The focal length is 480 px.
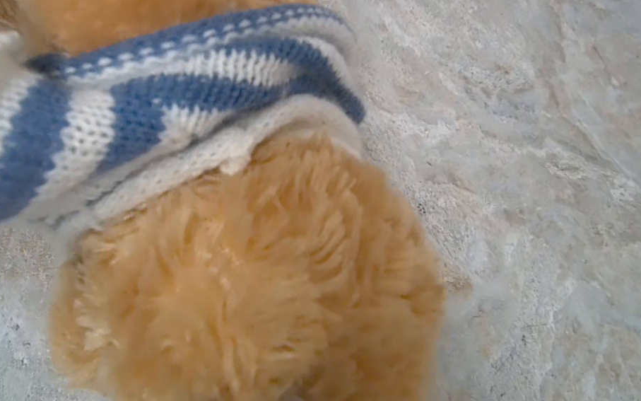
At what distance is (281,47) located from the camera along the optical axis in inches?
4.13

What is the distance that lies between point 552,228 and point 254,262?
289 millimetres

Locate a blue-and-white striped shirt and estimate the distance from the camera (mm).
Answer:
(117, 112), 84 mm

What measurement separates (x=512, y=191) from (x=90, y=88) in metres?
0.296

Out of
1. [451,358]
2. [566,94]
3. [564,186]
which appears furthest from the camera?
[566,94]

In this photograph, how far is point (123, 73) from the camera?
0.086m

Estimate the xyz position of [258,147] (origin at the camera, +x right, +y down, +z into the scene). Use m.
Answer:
(-0.015, -0.011, 0.104)

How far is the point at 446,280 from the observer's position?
0.294 m

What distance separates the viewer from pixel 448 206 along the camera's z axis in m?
0.307

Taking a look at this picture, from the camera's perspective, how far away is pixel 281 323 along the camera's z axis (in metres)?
0.092

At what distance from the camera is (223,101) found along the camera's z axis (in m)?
0.096

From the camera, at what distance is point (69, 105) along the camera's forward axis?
0.260 ft

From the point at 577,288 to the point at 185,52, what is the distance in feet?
1.030

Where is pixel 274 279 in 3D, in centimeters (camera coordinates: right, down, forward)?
(-1.0, 1.4, 9.4)

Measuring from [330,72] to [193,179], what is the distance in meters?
0.049

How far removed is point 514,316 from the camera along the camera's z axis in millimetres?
309

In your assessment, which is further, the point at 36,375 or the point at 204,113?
the point at 36,375

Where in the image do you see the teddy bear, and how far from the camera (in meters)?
(234, 298), 0.092 meters

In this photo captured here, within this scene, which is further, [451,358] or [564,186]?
[564,186]
